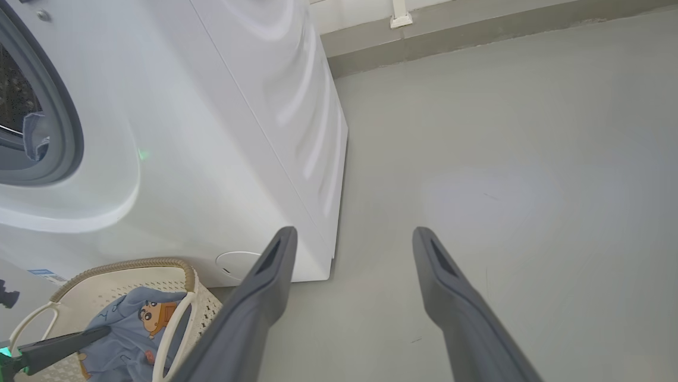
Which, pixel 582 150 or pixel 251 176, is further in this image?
pixel 582 150

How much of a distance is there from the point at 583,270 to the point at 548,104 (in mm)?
379

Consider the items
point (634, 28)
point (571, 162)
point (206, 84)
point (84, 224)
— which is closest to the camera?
point (206, 84)

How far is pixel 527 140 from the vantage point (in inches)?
21.15

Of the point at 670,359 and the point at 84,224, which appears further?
the point at 84,224

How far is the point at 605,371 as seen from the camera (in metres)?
0.29

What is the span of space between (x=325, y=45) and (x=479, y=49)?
46.9cm

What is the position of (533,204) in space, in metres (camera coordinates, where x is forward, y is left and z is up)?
(0.444, -0.301, -0.022)

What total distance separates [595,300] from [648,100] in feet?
1.45

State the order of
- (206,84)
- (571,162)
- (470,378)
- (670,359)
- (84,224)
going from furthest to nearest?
(571,162) → (84,224) → (670,359) → (206,84) → (470,378)

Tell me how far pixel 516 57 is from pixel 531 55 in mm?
34

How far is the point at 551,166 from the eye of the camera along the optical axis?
48.2 cm

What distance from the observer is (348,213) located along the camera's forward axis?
54.9cm

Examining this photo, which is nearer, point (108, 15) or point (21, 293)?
point (108, 15)

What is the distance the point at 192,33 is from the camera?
219mm

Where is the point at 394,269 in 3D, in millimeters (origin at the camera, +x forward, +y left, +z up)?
(445, -85, -119)

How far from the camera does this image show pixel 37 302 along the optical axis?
25.47 inches

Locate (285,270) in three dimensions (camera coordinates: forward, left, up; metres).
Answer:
(0.087, 0.015, -0.023)

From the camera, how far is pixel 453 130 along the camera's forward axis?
62.1 centimetres

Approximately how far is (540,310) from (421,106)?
1.669ft

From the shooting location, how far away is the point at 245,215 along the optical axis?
13.15 inches

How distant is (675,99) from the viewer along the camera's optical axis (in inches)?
19.42

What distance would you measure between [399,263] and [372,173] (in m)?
0.21
